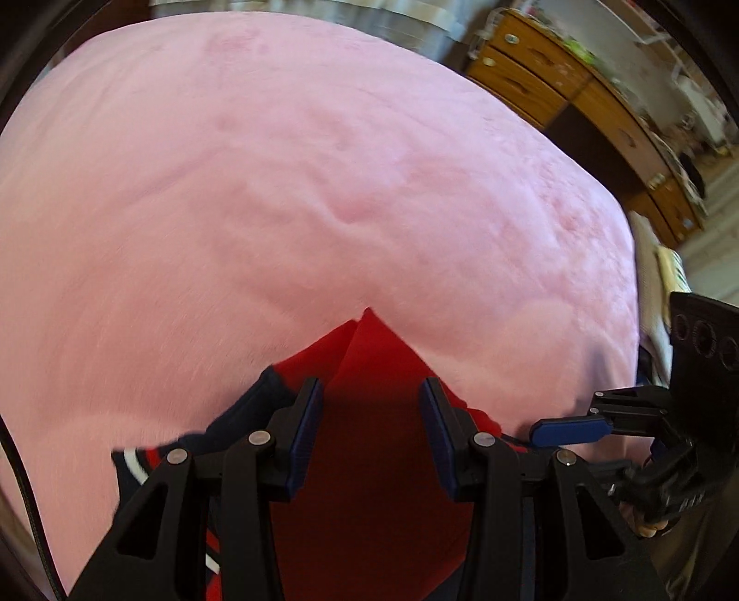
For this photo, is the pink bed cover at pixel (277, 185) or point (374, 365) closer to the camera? point (374, 365)
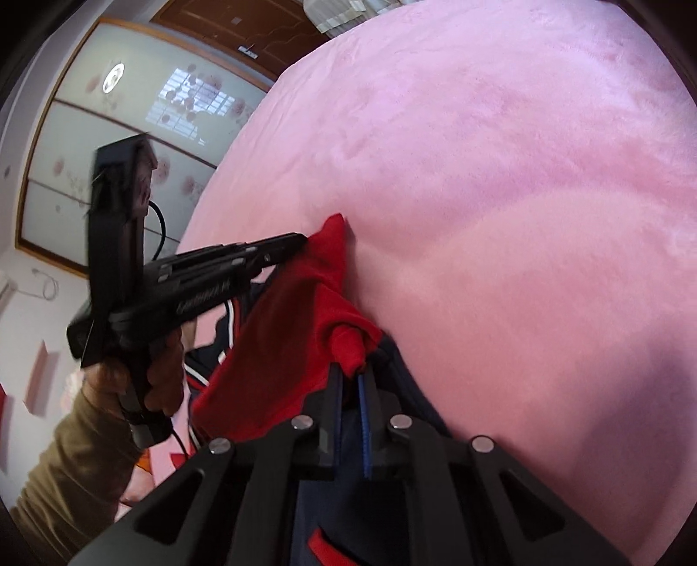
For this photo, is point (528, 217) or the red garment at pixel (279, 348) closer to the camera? point (528, 217)
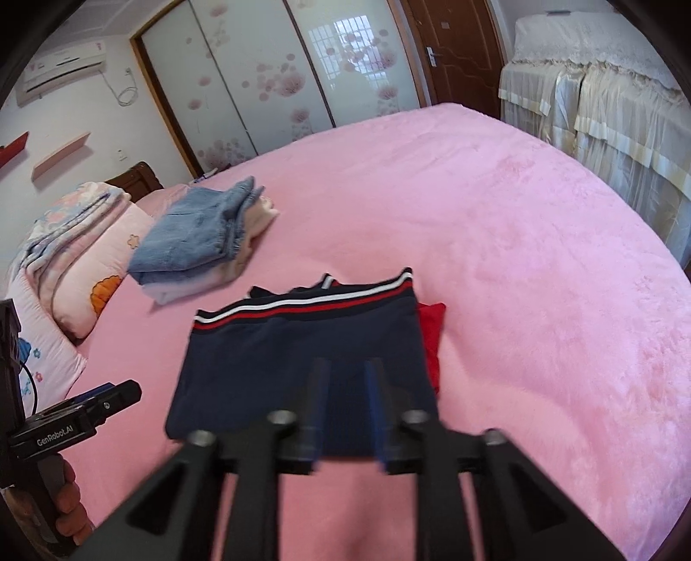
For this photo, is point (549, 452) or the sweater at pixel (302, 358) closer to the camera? point (549, 452)
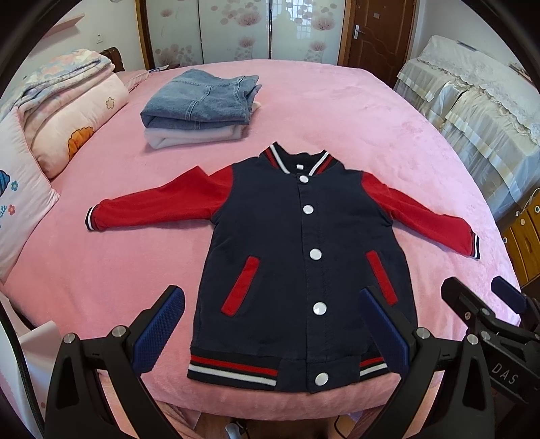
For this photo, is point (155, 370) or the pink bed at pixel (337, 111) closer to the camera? point (155, 370)
